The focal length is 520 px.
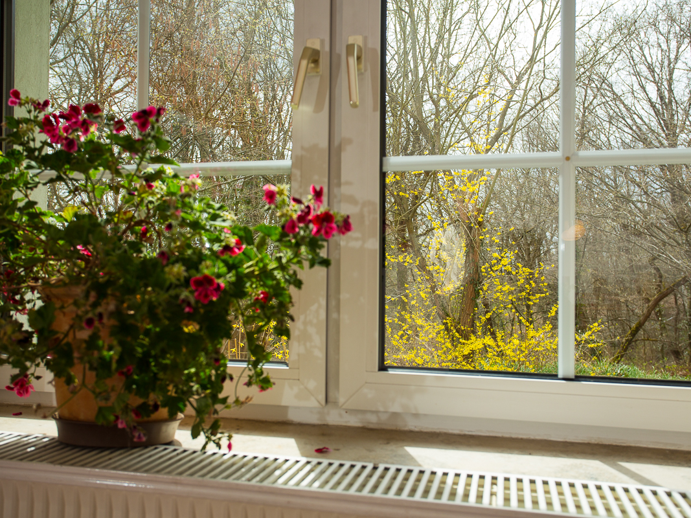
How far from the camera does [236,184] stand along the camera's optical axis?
1228 mm

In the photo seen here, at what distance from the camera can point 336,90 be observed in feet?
3.79

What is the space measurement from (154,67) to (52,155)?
0.50m

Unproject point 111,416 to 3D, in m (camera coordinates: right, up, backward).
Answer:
(-0.34, -0.23, -0.75)

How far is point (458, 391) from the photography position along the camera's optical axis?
3.46 ft

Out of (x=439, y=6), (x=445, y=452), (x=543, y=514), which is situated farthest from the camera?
(x=439, y=6)

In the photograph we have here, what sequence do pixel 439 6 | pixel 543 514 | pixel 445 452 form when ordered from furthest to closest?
pixel 439 6
pixel 445 452
pixel 543 514

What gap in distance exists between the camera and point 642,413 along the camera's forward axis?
3.22ft

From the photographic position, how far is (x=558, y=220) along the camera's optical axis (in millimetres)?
1062

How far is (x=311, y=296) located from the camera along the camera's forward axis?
3.70 feet

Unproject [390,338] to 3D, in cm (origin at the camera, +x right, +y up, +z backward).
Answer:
(10, -17, -113)

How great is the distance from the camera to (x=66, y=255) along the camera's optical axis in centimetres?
82

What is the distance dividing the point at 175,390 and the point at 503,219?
0.71 meters

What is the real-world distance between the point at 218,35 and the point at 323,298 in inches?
26.5

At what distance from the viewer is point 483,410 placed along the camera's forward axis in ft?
3.43

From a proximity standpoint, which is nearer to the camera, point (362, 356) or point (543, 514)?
point (543, 514)

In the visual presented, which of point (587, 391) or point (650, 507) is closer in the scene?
point (650, 507)

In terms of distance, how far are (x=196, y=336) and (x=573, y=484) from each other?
608 millimetres

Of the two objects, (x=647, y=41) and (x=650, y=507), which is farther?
(x=647, y=41)

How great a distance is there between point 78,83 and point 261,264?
2.92ft

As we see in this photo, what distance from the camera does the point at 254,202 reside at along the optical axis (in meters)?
1.22

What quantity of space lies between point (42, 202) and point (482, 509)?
1271 mm

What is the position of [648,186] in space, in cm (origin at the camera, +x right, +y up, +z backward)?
(59, 14, -104)
